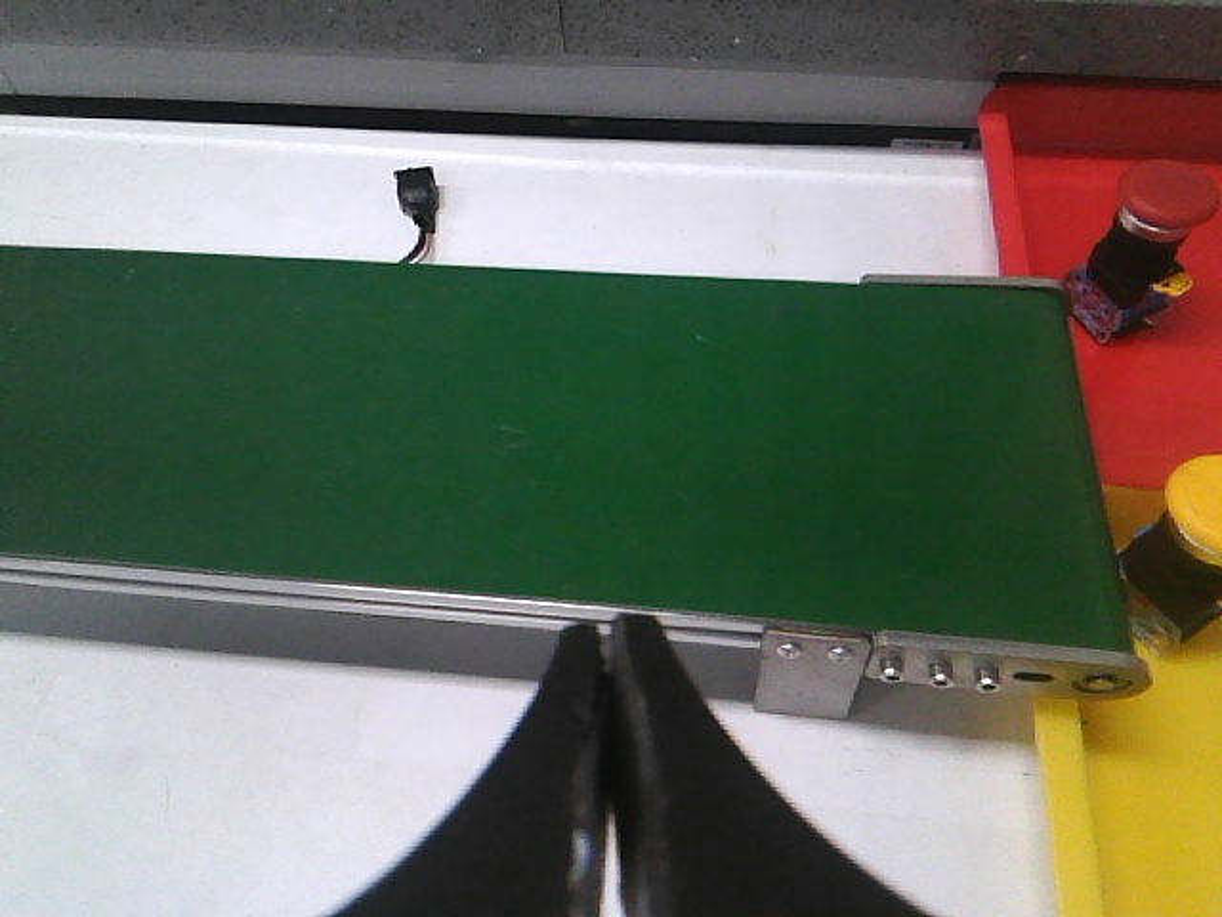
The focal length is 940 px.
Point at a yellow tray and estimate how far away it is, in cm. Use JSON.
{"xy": [1131, 765], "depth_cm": 32.6}
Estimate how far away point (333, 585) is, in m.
0.31
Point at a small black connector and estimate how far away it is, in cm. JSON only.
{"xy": [413, 182], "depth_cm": 51.4}
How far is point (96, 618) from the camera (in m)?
0.36
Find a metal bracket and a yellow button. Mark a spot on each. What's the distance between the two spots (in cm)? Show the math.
Metal bracket: pixel (812, 669), depth ≈ 30.9 cm
Yellow button: pixel (1194, 486), depth ≈ 30.5 cm
Difference in the image plane ≈ 13.6 cm
Depth difference = 30.9 - 30.5 = 0.4 cm
Straight-line distance = √(difference in the image plane² + depth difference²) = √(13.6² + 0.4²) = 13.6 cm
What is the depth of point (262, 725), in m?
0.36
